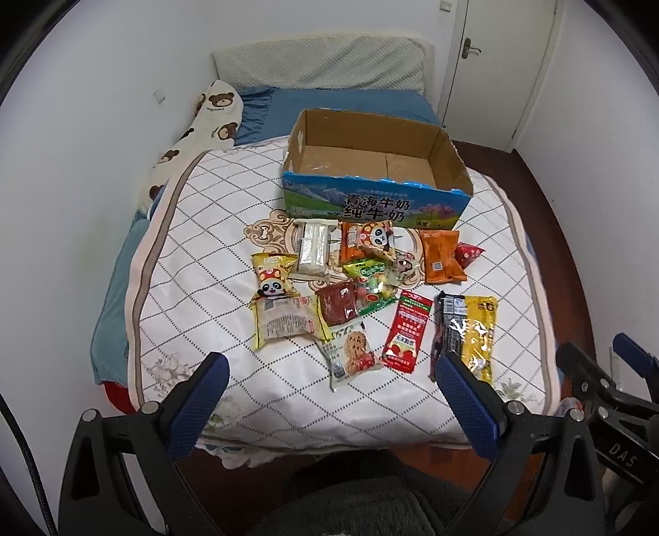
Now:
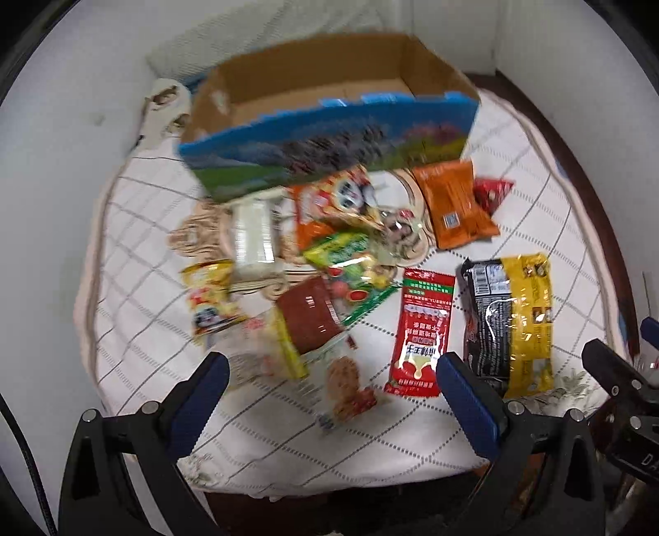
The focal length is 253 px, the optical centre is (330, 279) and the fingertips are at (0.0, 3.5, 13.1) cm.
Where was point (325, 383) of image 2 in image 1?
[343, 345]
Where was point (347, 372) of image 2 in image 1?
[359, 340]
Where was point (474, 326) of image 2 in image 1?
[440, 332]
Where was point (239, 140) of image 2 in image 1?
[323, 183]
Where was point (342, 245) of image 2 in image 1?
[369, 266]
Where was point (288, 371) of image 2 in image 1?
[322, 333]
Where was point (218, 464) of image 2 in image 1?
[237, 404]
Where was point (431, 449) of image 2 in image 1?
[403, 408]
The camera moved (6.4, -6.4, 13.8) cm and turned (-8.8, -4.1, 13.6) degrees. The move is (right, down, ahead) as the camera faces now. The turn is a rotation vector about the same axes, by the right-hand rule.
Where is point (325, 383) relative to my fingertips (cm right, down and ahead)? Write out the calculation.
Match in image 1: (343, 345)
Lens distortion: small
Without the rotation = (343, 345) rotated by (8.8, 4.1, -13.6) degrees = (371, 299)
Shift in y = 299 − 383 = -84 px
Pixels from centre = 299 − 279 = 20 px
Depth = (focal length × move down − pixels from centre × move ahead) ÷ shift = (253 × (-6.4) − 20 × 13.8) ÷ (-84) = (-1619.2 − 276) ÷ (-84) = -1895.2 ÷ (-84) = 22.6 cm
Right of the camera ≈ -0.5 cm
Down from the camera ≈ 9.9 cm
Offset = (right, down, depth) − fingertips = (-0.5, 9.9, 22.6) − (0.0, 3.5, 13.1) = (-0.5, 6.4, 9.5) cm
Between the fingers? no
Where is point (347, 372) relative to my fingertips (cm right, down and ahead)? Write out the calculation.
Match in image 1: (359, 340)
Lens distortion: small
Without the rotation = (359, 340) rotated by (8.8, 4.1, -13.6) degrees = (385, 290)
Shift in y = 290 − 372 = -82 px
Pixels from centre = 290 − 279 = 11 px
Depth = (focal length × move down − pixels from centre × move ahead) ÷ shift = (253 × (-6.4) − 11 × 13.8) ÷ (-82) = (-1619.2 − 151.8) ÷ (-82) = -1771 ÷ (-82) = 21.6 cm
Right of the camera ≈ 1.5 cm
Down from the camera ≈ 8.3 cm
Offset = (right, down, depth) − fingertips = (1.5, 8.3, 21.6) − (0.0, 3.5, 13.1) = (1.5, 4.8, 8.5) cm
Between the fingers? no
